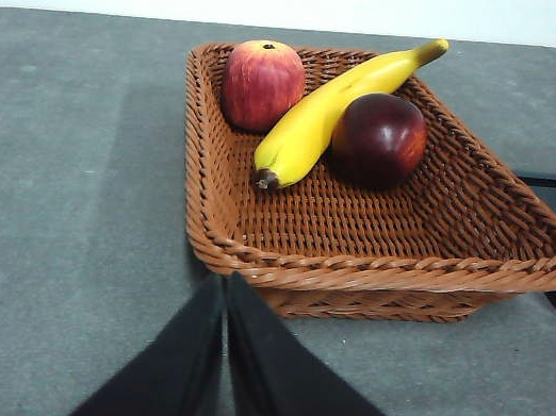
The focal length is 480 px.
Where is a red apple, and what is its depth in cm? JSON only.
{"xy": [262, 83], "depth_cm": 38.0}
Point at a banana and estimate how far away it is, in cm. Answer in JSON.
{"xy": [336, 112], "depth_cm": 37.1}
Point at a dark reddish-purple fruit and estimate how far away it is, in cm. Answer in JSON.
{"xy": [377, 138], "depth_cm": 32.9}
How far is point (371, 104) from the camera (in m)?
0.343
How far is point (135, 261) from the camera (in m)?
0.290
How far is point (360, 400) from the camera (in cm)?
7.1
